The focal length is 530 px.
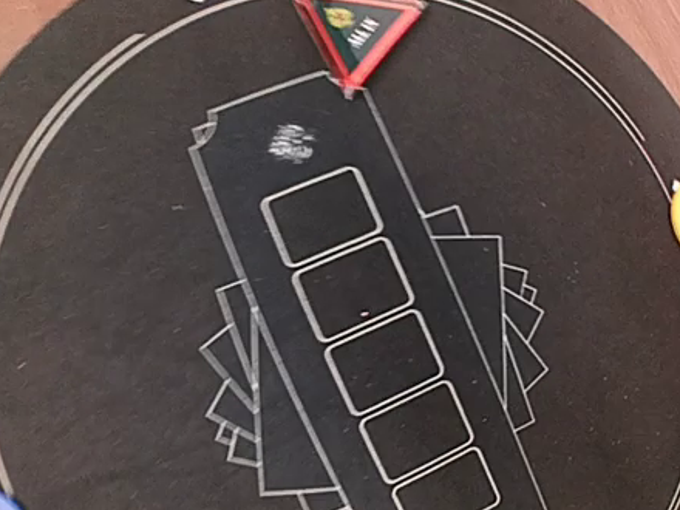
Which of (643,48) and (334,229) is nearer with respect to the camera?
(334,229)

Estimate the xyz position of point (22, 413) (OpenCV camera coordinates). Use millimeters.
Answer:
(-147, 69, 203)

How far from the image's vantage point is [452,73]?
254 mm

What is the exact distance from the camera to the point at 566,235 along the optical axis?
24.9cm

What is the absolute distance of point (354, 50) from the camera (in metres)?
0.24

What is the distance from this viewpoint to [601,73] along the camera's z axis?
268mm

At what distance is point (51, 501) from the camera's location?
19.9 cm

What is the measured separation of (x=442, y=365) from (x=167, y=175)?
0.497 ft

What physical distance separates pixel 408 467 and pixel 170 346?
118 mm

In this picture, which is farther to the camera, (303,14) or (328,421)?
(303,14)

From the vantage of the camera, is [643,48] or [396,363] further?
[643,48]

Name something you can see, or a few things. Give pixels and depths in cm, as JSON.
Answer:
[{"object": "red triangle marker", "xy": [354, 20], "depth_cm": 24.8}]

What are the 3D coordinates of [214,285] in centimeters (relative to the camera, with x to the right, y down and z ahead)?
(-5.5, 1.3, 22.4)

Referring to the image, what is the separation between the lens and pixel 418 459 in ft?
0.73

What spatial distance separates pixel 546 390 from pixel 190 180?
19.5 cm

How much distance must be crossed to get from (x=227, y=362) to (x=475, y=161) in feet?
0.49

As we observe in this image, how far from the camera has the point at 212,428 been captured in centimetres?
21.4

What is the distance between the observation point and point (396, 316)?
9.13 inches
